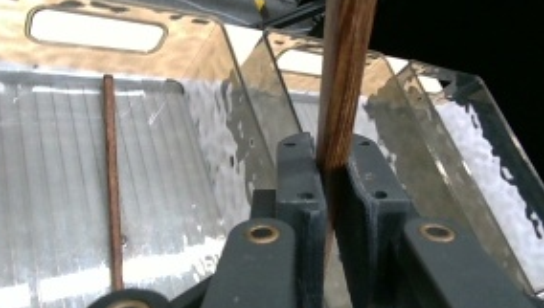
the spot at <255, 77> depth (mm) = 325
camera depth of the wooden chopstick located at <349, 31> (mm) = 73
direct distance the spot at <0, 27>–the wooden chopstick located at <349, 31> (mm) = 252
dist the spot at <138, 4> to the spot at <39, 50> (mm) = 72
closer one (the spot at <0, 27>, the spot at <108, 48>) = spot at <0, 27>
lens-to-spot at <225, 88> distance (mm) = 296
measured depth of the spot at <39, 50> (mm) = 273
